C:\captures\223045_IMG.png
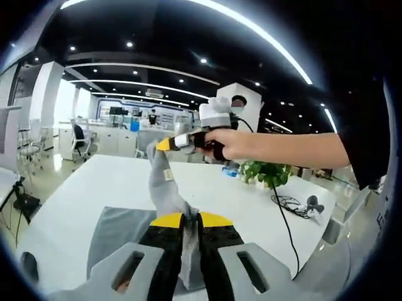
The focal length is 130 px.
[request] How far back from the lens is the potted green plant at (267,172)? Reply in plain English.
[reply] From where the picture was taken, the potted green plant at (267,172) is about 0.77 metres away.
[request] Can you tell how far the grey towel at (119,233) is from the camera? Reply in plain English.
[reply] In this image, the depth of the grey towel at (119,233) is roughly 0.30 metres.
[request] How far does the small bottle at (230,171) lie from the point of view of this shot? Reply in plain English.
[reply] The camera sees the small bottle at (230,171) at a depth of 1.10 metres.
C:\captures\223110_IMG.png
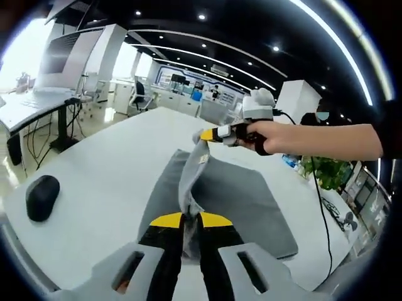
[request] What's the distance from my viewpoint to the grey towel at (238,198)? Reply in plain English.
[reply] From the look of it, the grey towel at (238,198) is 0.32 metres from the camera.
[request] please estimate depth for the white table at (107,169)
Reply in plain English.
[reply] The scene depth at the white table at (107,169) is 0.24 metres.
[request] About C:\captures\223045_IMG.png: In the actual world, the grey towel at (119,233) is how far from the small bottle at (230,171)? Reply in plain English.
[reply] Measured in 3D, the distance from the grey towel at (119,233) to the small bottle at (230,171) is 0.96 metres.
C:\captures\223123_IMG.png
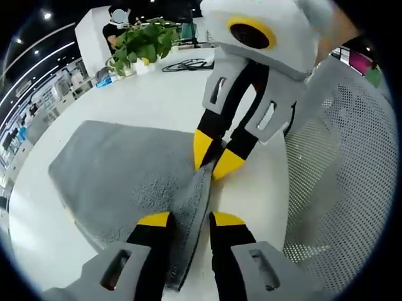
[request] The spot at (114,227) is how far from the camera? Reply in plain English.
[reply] Relative to the camera, the spot at (114,227) sits at a depth of 0.10 metres.
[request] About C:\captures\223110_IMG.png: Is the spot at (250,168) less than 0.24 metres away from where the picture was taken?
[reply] No.
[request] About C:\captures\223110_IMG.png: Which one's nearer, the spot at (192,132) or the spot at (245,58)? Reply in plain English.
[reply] Comparing the spot at (192,132) and the spot at (245,58), the smaller distance from the camera belongs to the spot at (192,132).
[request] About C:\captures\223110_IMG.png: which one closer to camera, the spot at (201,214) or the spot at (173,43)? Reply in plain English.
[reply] Of the spot at (173,43) and the spot at (201,214), the one nearer the lens is the spot at (201,214).
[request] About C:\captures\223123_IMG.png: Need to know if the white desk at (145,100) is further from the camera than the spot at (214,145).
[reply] Yes.
